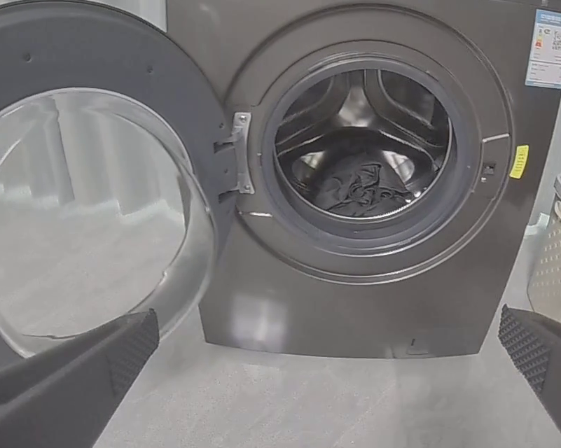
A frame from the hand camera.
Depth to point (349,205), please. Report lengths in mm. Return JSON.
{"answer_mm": 773}
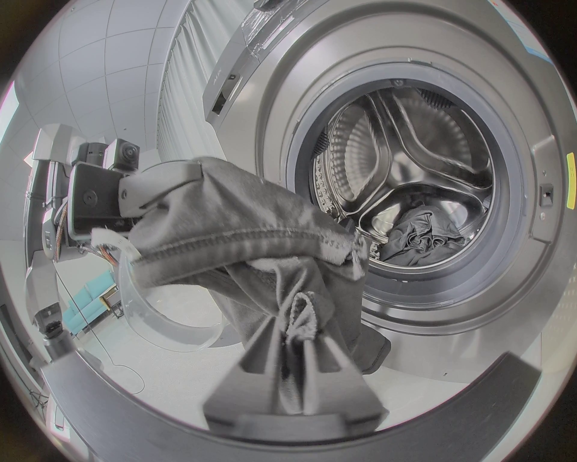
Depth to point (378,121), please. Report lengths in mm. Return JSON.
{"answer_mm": 335}
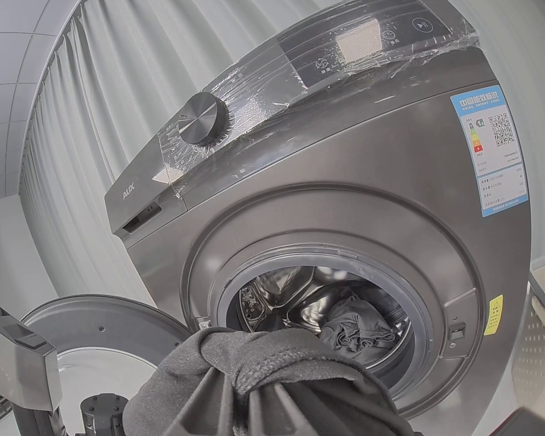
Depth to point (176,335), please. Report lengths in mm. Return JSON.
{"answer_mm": 286}
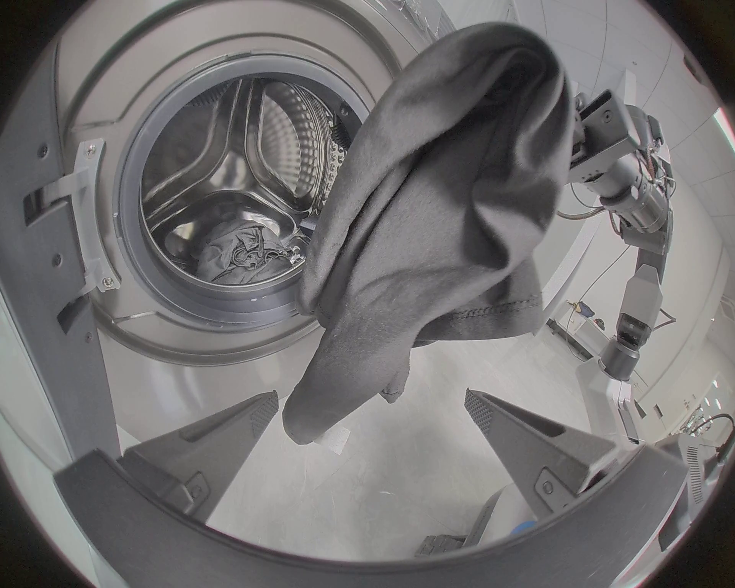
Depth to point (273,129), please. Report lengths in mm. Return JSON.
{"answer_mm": 350}
